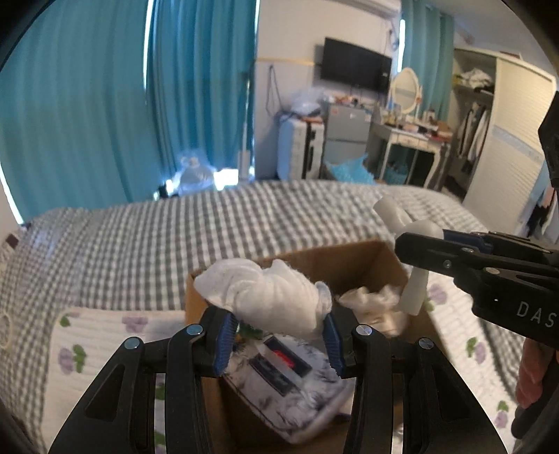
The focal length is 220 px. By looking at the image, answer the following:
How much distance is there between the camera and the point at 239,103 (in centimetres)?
166.4

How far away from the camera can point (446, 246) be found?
9.0cm

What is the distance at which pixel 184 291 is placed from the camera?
0.28 m

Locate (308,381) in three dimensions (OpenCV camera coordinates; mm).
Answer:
(25, 120, 145)

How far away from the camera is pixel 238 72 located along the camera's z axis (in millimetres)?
1482

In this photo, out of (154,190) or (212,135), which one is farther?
(212,135)

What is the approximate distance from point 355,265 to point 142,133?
1.81 meters

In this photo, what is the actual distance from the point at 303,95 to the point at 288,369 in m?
1.83

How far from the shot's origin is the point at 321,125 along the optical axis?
145.3 cm

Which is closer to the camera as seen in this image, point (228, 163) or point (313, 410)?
point (313, 410)

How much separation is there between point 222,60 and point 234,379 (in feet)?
6.83

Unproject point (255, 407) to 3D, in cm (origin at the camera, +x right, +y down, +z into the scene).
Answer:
(-1.9, 14.9, 14.2)

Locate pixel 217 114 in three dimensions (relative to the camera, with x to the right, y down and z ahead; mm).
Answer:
(-538, -1090, 1671)

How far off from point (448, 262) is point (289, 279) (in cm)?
8.5

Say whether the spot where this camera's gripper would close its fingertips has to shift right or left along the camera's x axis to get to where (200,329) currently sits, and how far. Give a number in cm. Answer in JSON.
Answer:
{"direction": "left", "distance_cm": 3.0}

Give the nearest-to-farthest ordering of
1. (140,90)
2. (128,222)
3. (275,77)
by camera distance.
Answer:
(128,222) → (140,90) → (275,77)

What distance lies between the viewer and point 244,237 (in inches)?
13.89

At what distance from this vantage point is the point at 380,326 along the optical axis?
0.621 ft

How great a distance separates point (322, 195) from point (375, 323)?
1.002ft

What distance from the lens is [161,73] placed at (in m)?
1.26

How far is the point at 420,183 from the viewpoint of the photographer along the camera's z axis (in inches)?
80.18

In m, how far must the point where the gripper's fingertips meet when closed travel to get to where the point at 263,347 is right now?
0.09

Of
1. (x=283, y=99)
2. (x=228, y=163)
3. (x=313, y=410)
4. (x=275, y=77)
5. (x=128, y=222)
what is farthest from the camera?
(x=228, y=163)

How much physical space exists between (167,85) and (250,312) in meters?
2.08

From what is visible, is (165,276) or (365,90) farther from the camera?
(365,90)

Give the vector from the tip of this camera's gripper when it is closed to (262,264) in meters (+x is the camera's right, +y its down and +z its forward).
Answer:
(-0.014, -0.007, 0.071)

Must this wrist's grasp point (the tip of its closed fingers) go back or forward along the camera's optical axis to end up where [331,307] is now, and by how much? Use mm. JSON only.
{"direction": "back", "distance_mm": 38}
